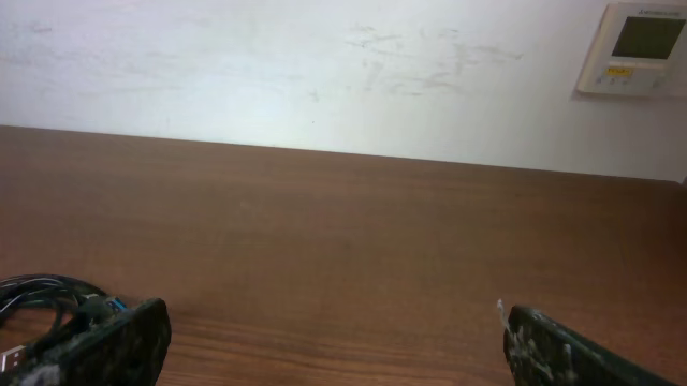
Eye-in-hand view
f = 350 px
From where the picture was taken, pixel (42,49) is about 22.8 in away.
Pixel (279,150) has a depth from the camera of 24.4 in.
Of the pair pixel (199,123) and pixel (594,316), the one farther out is pixel (199,123).
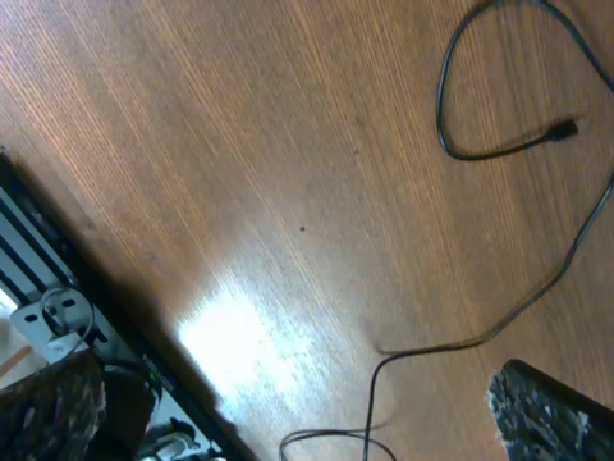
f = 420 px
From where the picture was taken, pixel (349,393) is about 15.4 in away.
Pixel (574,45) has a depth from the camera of 9.9 in.
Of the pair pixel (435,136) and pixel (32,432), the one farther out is pixel (435,136).
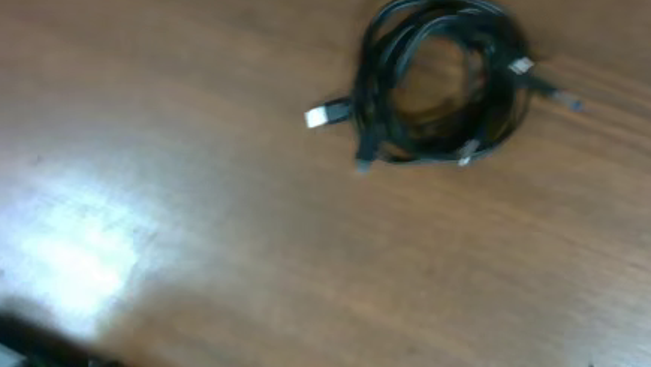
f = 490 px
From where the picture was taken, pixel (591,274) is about 11.7 in away.
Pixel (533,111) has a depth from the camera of 11.9 in.
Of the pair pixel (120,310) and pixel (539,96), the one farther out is pixel (120,310).
